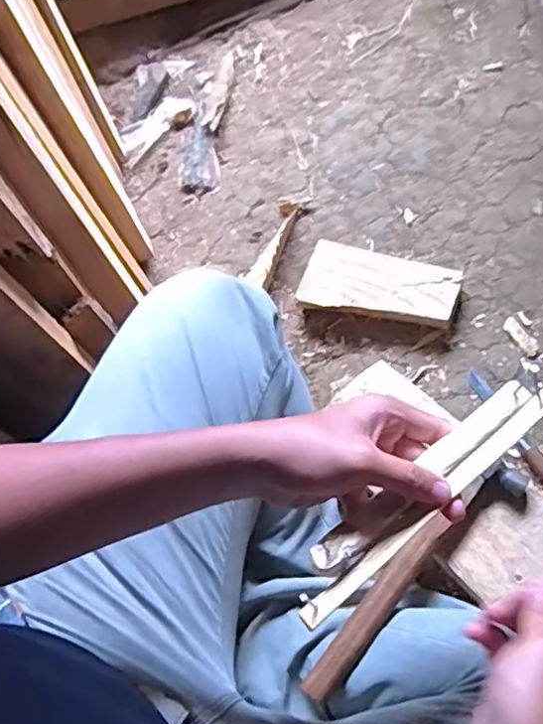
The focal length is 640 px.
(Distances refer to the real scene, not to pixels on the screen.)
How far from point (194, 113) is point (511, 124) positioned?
0.47 meters

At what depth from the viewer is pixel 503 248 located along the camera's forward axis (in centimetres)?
85.1

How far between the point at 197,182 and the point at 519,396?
0.68 metres

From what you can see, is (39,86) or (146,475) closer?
(146,475)

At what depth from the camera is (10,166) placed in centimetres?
62.5

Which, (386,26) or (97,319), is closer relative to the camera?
(97,319)

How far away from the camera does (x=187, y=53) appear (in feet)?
3.50

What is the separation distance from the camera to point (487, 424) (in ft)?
1.34

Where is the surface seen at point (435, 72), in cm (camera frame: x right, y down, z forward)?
(24.9, -43.5, 98.5)

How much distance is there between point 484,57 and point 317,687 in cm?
91.6

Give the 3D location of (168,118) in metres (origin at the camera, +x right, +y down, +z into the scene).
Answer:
(-0.154, -0.368, 1.026)

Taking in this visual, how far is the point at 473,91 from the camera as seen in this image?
96.0cm

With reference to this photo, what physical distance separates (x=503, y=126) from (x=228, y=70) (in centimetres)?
43.0

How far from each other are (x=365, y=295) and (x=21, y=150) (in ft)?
1.33

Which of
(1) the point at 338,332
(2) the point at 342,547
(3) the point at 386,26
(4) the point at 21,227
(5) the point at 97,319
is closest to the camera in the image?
(2) the point at 342,547

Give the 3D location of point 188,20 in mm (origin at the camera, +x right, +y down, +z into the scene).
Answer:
(-129, -540, 1079)

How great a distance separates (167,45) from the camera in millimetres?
1080

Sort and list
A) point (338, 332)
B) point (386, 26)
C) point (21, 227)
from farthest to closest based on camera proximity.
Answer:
point (386, 26) > point (338, 332) > point (21, 227)

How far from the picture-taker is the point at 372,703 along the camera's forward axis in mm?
512

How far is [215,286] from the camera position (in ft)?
2.00

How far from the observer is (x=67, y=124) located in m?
0.75

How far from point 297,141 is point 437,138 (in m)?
0.20

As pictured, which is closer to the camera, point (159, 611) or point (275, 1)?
point (159, 611)
